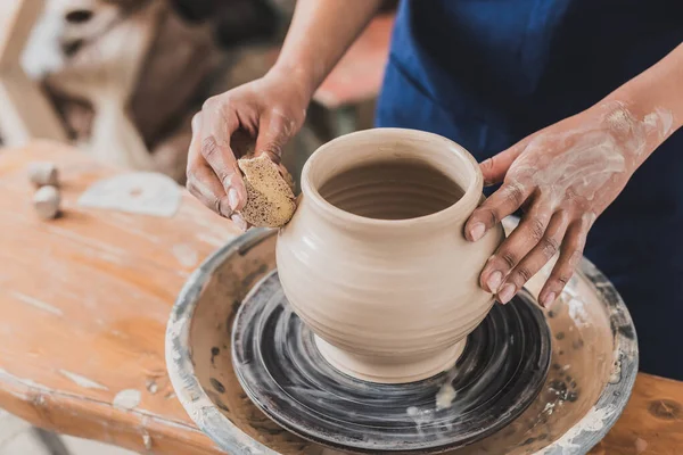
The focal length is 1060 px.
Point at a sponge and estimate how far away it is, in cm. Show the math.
Position in the image: (266, 192)
Opposite edges: (257, 157), (276, 226)
Apparent size = √((276 - 257)² + (226 - 157)²) = 72 px
Actual size ≈ 5.5 cm
Depth = focal length · actual size / apparent size = 1060 · 5.5 / 72 = 81.0 cm
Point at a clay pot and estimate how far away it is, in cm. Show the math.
Position in the image: (388, 254)
Opposite edges: (386, 129), (388, 381)
Apparent size = √((388 - 386)² + (381 - 129)²) = 252 px
Actual size ≈ 18.7 cm
Depth = focal length · actual size / apparent size = 1060 · 18.7 / 252 = 78.7 cm
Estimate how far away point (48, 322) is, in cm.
98.3
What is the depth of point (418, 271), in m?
0.757
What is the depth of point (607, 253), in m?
1.076
